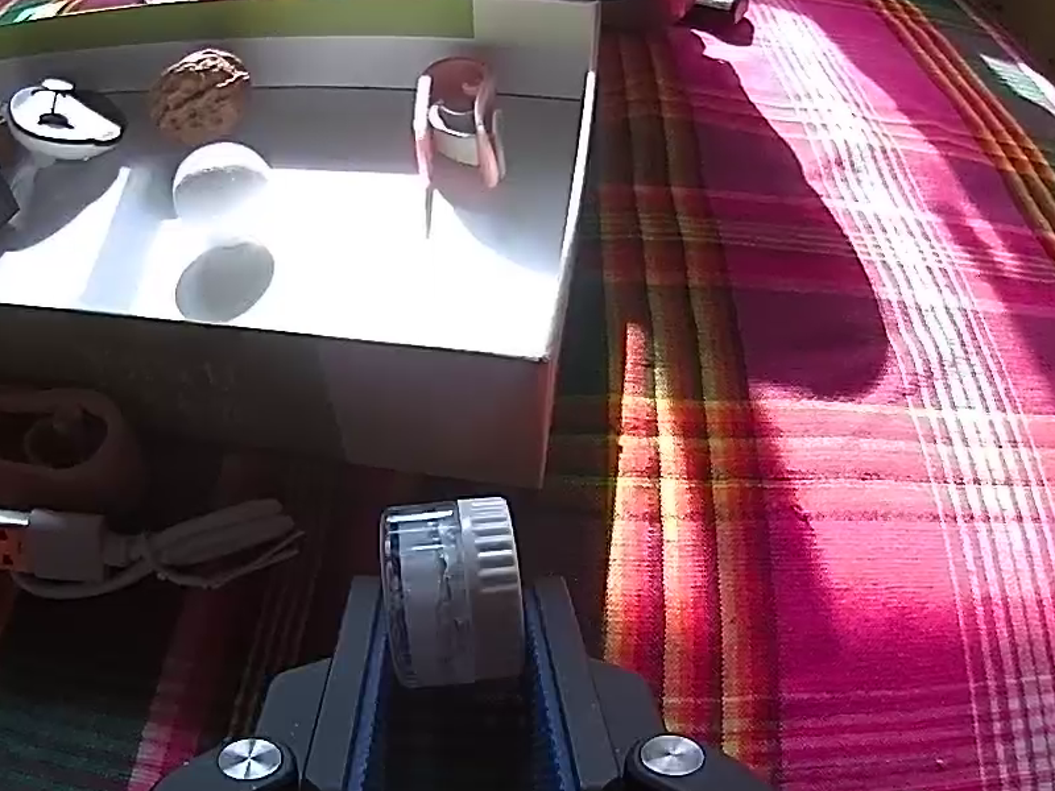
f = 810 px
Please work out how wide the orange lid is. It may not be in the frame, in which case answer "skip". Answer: skip
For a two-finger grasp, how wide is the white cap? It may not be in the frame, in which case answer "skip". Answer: 0.7 inches
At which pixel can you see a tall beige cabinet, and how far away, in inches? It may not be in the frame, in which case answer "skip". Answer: skip
